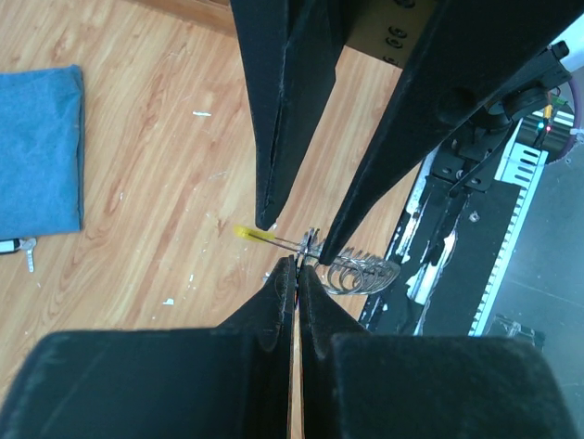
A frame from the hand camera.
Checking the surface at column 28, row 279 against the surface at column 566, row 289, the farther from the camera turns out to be the surface at column 28, row 279.
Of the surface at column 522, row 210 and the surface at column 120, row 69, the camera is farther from the surface at column 120, row 69.
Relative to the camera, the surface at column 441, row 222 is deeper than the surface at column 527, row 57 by 36.4 centimeters.
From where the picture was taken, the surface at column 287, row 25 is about 8.5 centimeters away.
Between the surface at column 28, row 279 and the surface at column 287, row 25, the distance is 56.6 centimeters.
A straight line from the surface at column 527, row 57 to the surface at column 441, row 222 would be 39.0 centimeters long.
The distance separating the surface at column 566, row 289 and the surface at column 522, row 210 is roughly 10.0 centimeters.
